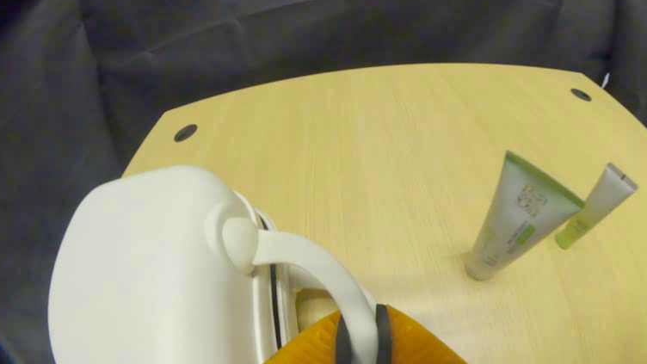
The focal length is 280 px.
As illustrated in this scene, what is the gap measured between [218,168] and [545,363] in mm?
559

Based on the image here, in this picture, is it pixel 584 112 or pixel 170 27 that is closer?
pixel 584 112

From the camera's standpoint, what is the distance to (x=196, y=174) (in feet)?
0.583

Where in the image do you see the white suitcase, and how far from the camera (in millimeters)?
[150, 295], 118 millimeters

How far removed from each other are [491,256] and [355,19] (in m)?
0.748

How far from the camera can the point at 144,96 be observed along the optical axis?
0.865m

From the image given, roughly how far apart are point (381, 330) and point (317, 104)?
0.502 m

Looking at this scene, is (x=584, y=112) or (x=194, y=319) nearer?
(x=194, y=319)

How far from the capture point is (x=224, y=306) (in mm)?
127

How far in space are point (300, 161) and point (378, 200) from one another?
0.493 feet

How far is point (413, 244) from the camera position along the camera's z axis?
0.958 ft

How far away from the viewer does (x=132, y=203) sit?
0.168 meters

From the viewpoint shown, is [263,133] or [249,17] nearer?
[263,133]

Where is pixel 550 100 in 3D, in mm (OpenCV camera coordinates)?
(480, -217, 423)

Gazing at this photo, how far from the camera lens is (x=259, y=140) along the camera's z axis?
49.0cm

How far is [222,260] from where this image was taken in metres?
0.142

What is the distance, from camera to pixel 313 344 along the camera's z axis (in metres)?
0.103

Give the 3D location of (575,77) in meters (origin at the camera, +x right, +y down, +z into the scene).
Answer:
(0.700, -0.369, 0.485)
